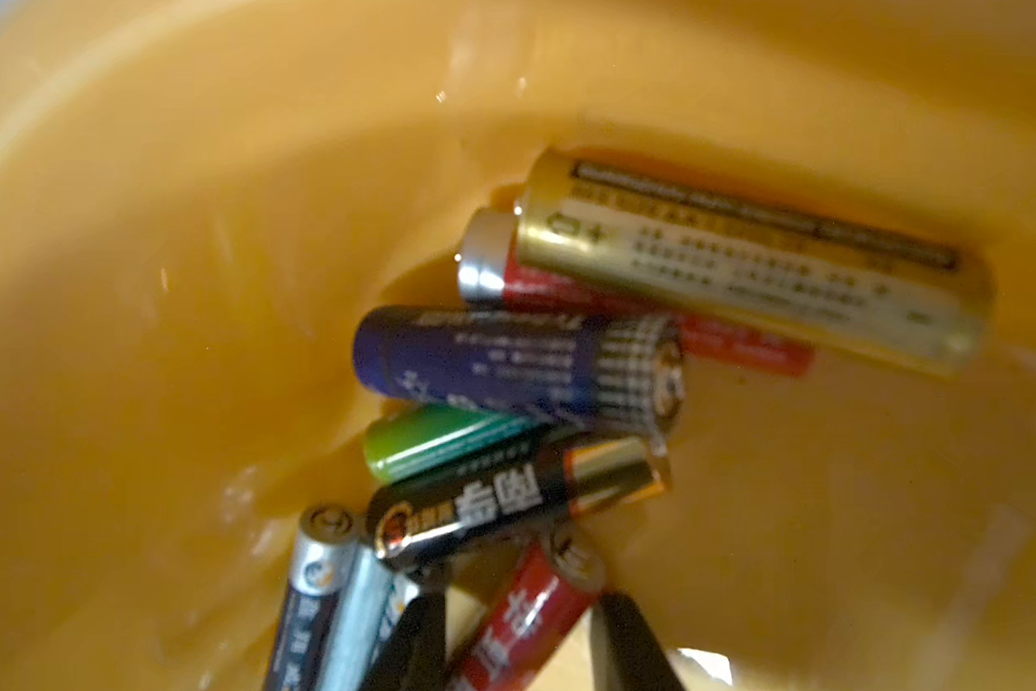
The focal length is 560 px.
Operator: how long is the gold battery at (876, 293) actually, not in the image
[A] 56 mm
[B] 33 mm
Robot: [A] 56 mm
Operator: Let me check the distance from the black-and-copper battery at (326, 533) to the gold battery at (876, 293).
[A] 90 mm
[B] 55 mm
[C] 149 mm
[D] 34 mm
Robot: [A] 90 mm
Operator: Depth check: which is nearer the camera, the black-and-copper battery at (326, 533) or the gold battery at (876, 293)?
[A] the black-and-copper battery
[B] the gold battery
Robot: [B] the gold battery
Operator: Tell me the distance between the camera and the red battery at (557, 582).
[A] 56 mm
[B] 90 mm
[C] 35 mm
Robot: [B] 90 mm
